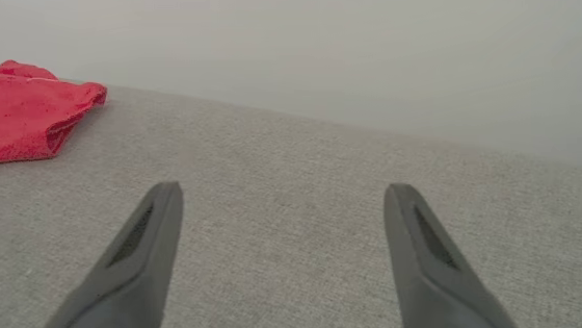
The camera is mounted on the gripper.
1. Has point (107, 310) got more than 0.04 metres of space between it and the camera? Yes or no?
Yes
2. how far is it point (379, 50) to point (302, 323)
I need it in m. A rough figure will do.
Around 0.32 metres
3. Judge whether point (253, 212) lies more than 0.6 metres away from the camera. Yes or no?
No
4. Can you tell how far point (295, 298) is from the camera (m)? A rough figure will do.
Around 0.21 metres
5. Is point (376, 172) or is point (215, 312) the farther one from the camera?
Point (376, 172)
